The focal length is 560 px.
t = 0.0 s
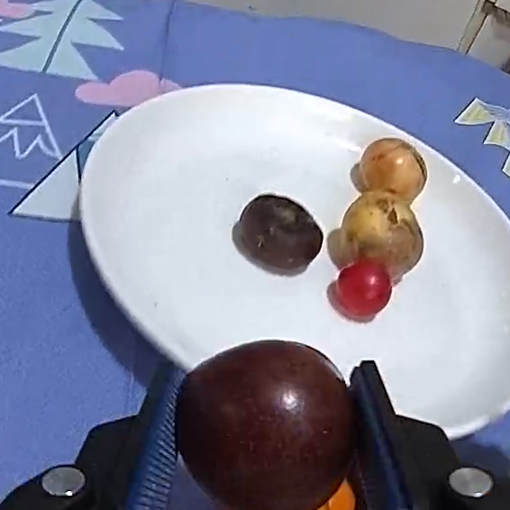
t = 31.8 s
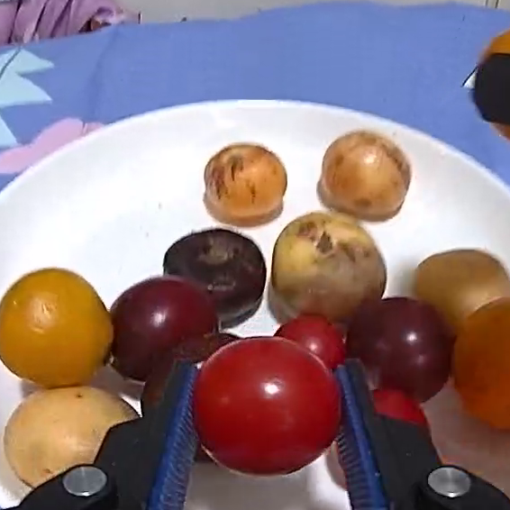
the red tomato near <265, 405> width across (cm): 2.9
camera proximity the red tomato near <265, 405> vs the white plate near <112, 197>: red tomato
